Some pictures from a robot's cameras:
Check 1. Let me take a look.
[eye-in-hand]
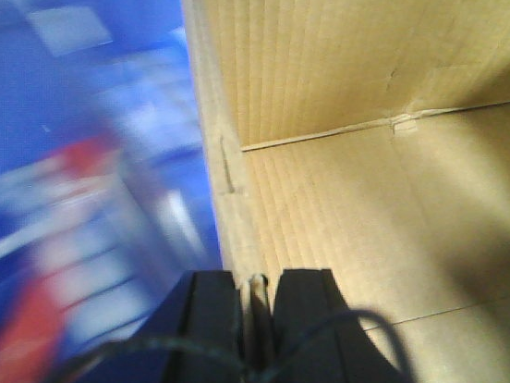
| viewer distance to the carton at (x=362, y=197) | 326mm |
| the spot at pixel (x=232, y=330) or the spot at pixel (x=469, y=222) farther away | The spot at pixel (x=469, y=222) |
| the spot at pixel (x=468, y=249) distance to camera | 316mm |
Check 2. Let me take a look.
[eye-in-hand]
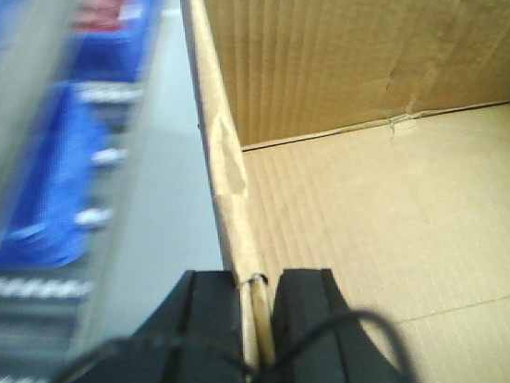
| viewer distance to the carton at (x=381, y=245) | 310mm |
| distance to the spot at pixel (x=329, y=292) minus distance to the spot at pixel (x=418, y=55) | -201mm |
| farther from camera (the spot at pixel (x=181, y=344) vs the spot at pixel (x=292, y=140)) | The spot at pixel (x=292, y=140) |
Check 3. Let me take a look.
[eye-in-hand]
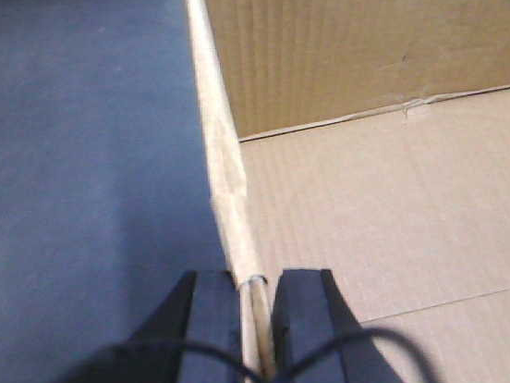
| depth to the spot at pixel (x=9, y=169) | 584mm |
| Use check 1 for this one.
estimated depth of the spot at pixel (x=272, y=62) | 269mm |
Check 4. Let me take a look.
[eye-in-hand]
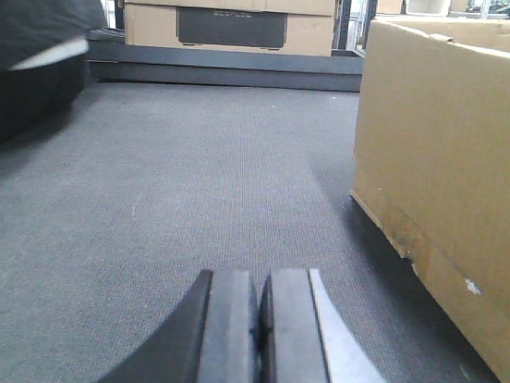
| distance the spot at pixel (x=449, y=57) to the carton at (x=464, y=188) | 92mm |
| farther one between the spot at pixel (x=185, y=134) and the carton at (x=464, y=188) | The spot at pixel (x=185, y=134) |
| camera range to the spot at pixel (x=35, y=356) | 300mm |
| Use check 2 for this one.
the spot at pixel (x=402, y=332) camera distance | 287mm |
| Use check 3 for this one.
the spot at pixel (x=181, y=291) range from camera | 103mm |
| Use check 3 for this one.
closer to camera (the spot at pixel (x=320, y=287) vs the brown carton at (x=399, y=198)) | The spot at pixel (x=320, y=287) |
